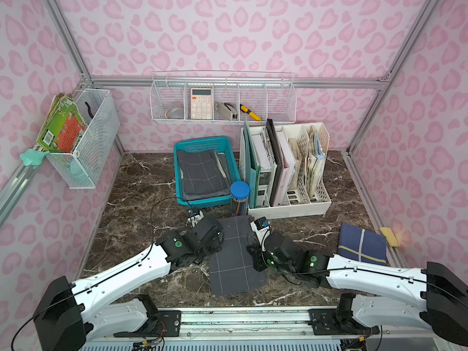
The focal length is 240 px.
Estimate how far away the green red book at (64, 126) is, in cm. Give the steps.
True span: about 17.0 cm
Edges: (55, 151), (74, 100)
Span in the image = sqrt((74 - 55)^2 + (151 - 100)^2) = 54 px
Distance from the camera = focal length * true span / span in the image = 240 * 17.0 / 54 = 75.6 cm
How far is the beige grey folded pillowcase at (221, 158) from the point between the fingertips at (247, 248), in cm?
48.5
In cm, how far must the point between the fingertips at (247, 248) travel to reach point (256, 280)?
12.3
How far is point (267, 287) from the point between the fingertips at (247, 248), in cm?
15.8
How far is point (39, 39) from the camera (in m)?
0.73
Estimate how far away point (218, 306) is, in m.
0.78
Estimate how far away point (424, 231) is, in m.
0.84
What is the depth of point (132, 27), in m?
0.84
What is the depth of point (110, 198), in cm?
105.6
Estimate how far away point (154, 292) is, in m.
0.81
